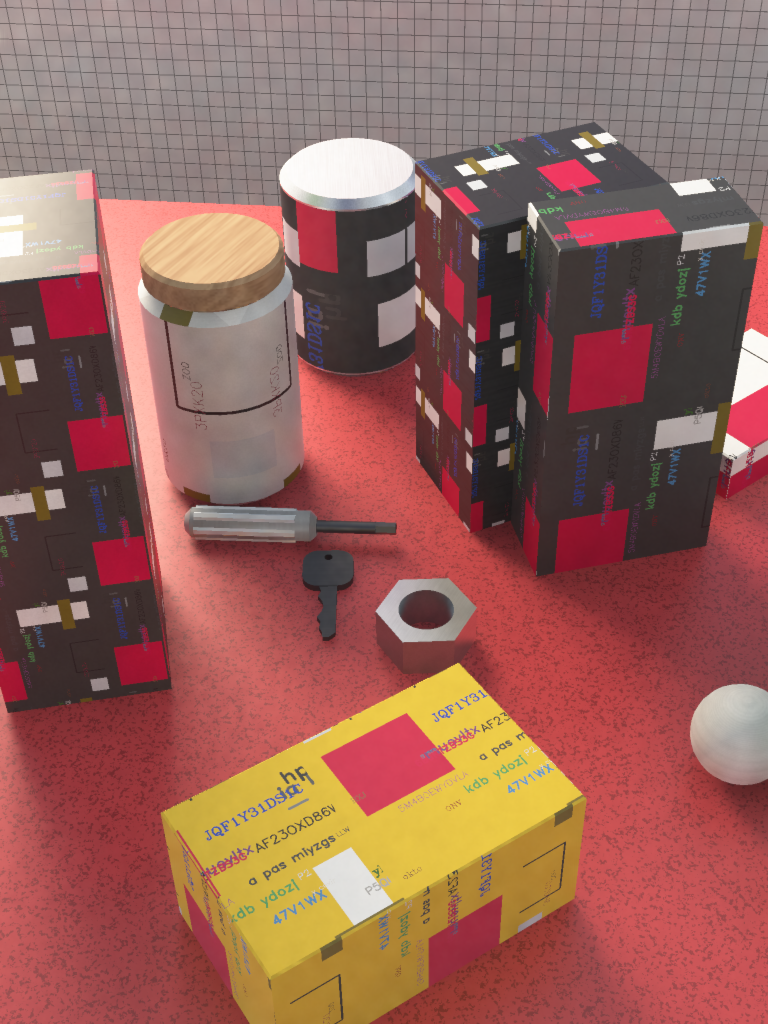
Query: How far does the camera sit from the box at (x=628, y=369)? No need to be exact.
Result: approx. 60 cm
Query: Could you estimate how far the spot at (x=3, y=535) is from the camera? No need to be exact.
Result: approx. 55 cm
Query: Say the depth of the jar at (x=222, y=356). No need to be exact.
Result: approx. 65 cm
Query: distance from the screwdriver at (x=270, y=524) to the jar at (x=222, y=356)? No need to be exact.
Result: approx. 9 cm
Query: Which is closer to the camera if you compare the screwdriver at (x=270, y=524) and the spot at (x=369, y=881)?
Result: the spot at (x=369, y=881)
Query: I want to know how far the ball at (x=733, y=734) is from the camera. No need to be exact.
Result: approx. 55 cm
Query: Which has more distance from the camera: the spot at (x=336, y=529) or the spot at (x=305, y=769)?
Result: the spot at (x=336, y=529)
